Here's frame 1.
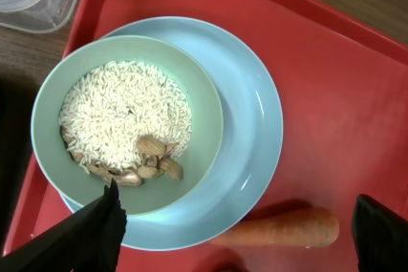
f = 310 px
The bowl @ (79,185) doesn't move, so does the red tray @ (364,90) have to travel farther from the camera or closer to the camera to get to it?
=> closer
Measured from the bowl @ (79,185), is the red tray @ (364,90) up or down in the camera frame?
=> up
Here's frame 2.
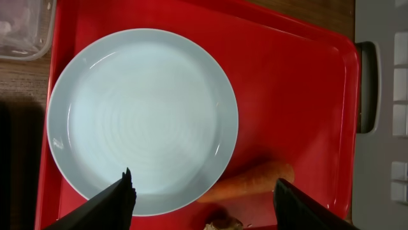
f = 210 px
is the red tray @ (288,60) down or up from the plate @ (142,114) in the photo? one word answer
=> up
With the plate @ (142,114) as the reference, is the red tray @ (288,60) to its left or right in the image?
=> right
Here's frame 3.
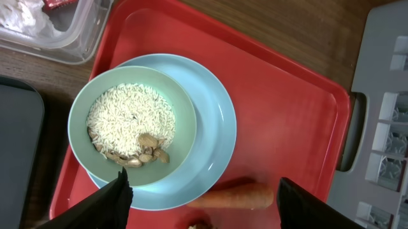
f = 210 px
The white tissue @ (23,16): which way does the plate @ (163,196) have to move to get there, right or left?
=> left
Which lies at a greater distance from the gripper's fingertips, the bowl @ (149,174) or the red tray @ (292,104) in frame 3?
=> red tray
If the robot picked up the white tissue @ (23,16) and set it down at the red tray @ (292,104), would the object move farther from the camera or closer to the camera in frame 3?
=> farther
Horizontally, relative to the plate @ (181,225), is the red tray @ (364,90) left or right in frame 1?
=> right
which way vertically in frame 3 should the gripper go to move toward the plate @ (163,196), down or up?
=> down
